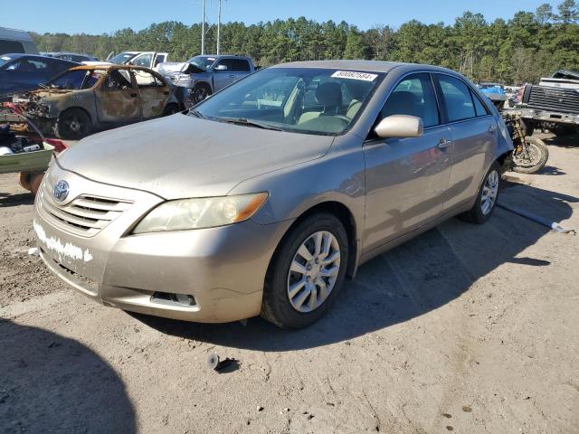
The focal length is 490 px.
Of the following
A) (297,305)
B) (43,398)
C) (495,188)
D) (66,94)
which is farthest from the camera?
(66,94)

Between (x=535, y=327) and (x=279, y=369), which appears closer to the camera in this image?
(x=279, y=369)

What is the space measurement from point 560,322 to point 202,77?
1382 cm

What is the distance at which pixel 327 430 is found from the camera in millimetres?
2314

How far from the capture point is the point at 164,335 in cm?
299

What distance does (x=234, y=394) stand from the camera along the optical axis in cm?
252

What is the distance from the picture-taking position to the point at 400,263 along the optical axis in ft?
14.1

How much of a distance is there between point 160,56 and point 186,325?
19381 millimetres

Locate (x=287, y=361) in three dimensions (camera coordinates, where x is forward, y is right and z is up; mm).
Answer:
(2814, -13, -826)

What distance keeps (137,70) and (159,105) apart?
35.5 inches

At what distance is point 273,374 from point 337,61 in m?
2.81

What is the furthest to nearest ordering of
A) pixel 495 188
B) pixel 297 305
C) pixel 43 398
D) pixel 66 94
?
1. pixel 66 94
2. pixel 495 188
3. pixel 297 305
4. pixel 43 398

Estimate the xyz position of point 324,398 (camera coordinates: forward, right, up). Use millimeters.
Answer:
(2531, 179, -934)

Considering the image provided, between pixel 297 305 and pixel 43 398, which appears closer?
pixel 43 398

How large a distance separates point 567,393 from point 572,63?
75.8 m

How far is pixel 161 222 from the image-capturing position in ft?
8.25

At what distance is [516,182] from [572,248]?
317 centimetres

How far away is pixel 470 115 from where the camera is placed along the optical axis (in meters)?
4.85

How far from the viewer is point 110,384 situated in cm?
253

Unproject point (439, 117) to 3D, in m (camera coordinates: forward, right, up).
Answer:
(4.27, 1.30, 0.86)

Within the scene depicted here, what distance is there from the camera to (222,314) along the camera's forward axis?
2.65 m

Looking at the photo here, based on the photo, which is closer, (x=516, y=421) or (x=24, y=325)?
(x=516, y=421)

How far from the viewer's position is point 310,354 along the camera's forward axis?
9.47 feet
